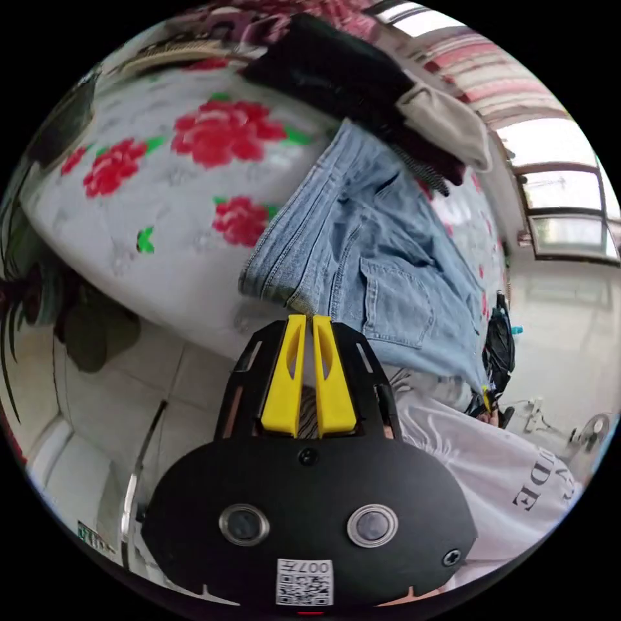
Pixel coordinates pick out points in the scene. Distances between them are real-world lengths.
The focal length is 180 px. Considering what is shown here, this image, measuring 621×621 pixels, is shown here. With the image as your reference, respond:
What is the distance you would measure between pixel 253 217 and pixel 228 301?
12.9 centimetres

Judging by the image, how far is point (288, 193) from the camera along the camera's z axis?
0.258 metres

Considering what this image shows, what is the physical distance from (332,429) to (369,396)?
0.021 metres

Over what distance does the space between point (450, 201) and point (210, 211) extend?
34.39 inches

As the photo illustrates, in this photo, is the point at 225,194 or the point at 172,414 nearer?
the point at 225,194

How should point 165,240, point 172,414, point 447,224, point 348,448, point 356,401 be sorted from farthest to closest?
point 172,414 > point 447,224 > point 165,240 > point 356,401 > point 348,448

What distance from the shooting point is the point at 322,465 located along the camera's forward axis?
4.3 centimetres

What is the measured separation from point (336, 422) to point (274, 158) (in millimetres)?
368

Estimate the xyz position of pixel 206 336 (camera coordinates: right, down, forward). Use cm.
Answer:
(-14.4, 2.9, 22.1)

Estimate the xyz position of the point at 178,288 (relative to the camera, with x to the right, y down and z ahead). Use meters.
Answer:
(-0.174, -0.035, 0.197)

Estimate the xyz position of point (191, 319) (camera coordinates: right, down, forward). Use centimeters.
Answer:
(-16.0, 0.6, 21.1)

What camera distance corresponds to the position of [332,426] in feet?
0.198

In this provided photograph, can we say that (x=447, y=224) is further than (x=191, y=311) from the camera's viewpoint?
Yes

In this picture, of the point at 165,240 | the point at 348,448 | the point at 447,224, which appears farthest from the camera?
the point at 447,224

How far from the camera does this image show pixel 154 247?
176 mm

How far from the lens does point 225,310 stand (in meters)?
0.226

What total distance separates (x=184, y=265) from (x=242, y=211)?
0.373 feet

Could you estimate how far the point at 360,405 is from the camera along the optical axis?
0.067m

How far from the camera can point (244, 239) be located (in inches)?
9.15

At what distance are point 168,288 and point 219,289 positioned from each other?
0.071 meters

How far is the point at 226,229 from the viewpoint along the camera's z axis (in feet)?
0.724

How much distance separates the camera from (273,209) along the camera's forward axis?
24.9 cm
